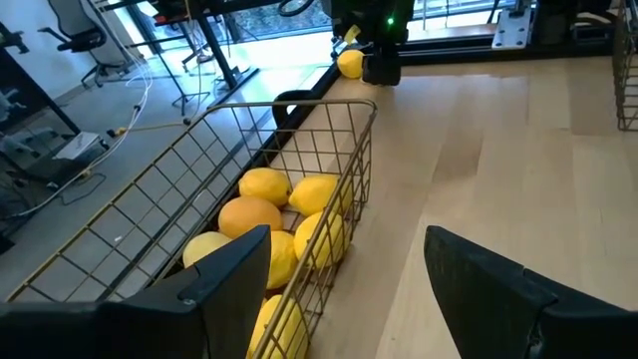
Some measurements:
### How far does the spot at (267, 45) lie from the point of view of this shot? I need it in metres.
The spot at (267, 45) sits about 3.7 meters away.

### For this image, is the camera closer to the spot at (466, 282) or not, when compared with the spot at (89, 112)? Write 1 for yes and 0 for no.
1

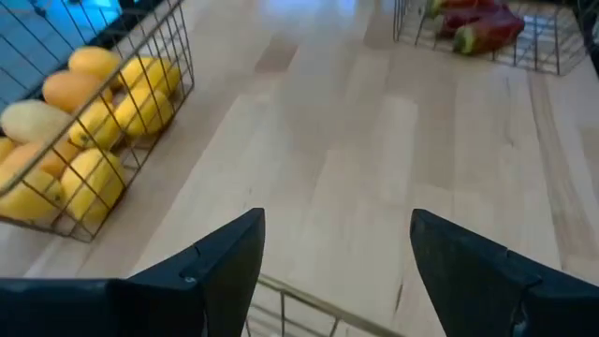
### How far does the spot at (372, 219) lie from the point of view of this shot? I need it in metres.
The spot at (372, 219) sits about 0.3 meters away.

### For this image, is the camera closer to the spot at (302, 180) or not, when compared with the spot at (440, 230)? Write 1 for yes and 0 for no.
0

